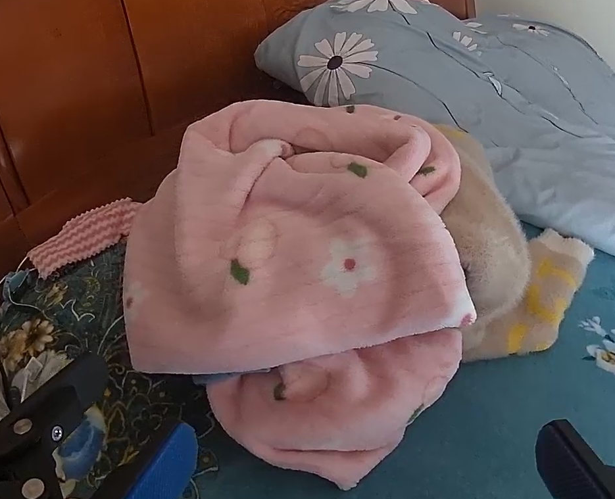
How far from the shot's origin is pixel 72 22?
0.510 metres

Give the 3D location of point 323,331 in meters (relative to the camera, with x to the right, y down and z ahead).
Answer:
(0.010, 0.049, 0.240)

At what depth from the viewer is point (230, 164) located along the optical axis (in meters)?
0.309

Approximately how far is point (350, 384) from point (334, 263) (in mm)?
87

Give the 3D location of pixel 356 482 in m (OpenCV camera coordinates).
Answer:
(0.033, 0.170, 0.260)

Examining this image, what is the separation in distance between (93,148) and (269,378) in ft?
1.836

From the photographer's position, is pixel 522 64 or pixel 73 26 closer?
pixel 73 26

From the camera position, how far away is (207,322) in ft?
0.832

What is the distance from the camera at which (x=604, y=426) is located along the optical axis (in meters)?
0.260

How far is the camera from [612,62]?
1125 millimetres

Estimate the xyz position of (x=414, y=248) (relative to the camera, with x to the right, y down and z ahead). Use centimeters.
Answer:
(6.4, -0.1, 23.7)

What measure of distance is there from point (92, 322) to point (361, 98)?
20.34 inches

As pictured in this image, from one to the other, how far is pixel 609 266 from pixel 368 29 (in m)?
0.570

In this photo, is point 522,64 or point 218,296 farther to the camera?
point 522,64

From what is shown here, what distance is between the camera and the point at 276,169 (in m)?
0.294

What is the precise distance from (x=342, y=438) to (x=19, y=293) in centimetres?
56.5

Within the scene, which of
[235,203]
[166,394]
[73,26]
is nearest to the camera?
[235,203]

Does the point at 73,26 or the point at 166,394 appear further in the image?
the point at 73,26

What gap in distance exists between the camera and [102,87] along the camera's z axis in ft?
1.941

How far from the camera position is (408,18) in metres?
0.696

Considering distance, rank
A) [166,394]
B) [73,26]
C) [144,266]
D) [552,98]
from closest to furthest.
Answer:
1. [144,266]
2. [166,394]
3. [73,26]
4. [552,98]

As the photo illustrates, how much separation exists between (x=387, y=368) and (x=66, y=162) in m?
0.621

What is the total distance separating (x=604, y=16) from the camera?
1056 millimetres
